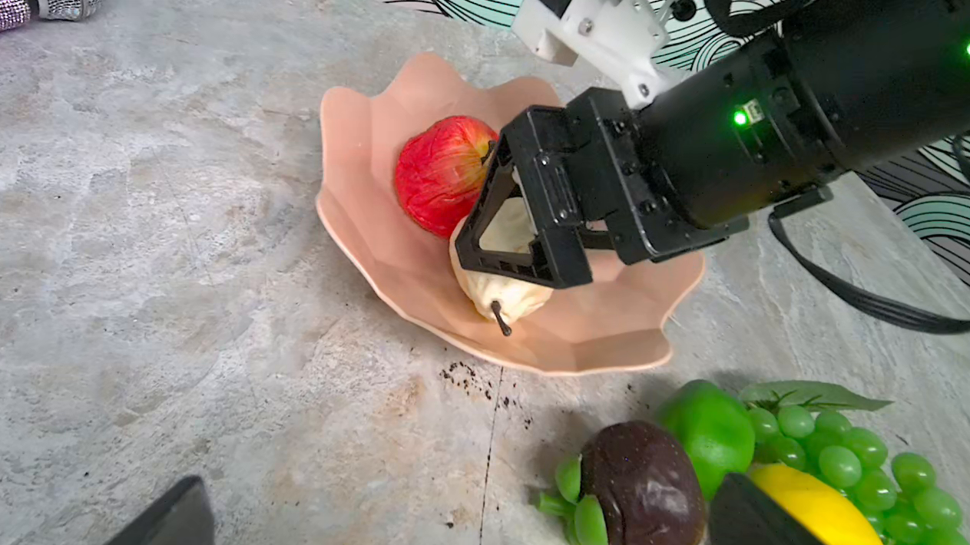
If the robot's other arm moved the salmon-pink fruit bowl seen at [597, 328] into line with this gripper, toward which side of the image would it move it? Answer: left
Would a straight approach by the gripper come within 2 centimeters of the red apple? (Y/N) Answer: N
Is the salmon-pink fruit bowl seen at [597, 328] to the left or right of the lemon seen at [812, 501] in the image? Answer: left
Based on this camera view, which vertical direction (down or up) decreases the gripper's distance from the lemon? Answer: down
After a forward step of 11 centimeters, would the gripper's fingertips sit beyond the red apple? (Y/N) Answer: N
